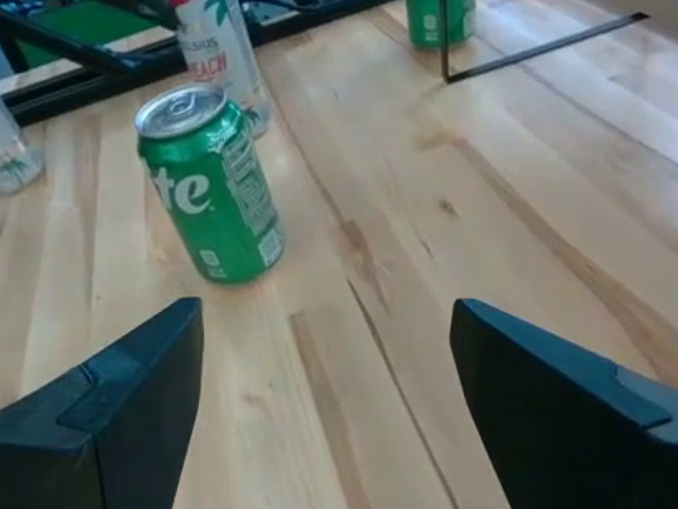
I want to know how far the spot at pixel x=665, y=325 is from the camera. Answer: Roughly 291 millimeters
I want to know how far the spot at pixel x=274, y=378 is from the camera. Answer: Roughly 306 millimeters
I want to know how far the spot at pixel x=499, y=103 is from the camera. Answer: Roughly 454 millimeters
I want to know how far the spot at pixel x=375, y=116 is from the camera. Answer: Roughly 475 millimeters
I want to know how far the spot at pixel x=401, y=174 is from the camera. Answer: Roughly 413 millimeters
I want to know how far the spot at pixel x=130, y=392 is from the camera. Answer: Roughly 66 millimeters
